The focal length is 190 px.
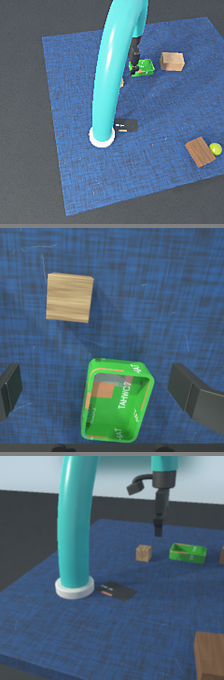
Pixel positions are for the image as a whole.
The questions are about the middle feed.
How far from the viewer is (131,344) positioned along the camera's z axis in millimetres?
211

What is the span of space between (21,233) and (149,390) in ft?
0.646

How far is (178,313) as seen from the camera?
0.206m

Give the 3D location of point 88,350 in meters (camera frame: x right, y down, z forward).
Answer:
(-0.027, 0.011, 0.206)

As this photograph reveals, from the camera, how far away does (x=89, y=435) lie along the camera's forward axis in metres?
0.224

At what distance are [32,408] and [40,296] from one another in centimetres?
14.3

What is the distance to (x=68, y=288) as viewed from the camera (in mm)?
143

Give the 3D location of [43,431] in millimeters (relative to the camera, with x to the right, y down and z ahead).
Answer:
(-94, 125, 240)

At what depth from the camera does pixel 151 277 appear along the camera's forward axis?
0.615 feet

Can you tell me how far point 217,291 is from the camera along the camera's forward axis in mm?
204

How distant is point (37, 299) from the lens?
17.5 cm

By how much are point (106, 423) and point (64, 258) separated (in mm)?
205

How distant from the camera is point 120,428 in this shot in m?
0.246

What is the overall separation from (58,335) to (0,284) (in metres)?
0.076
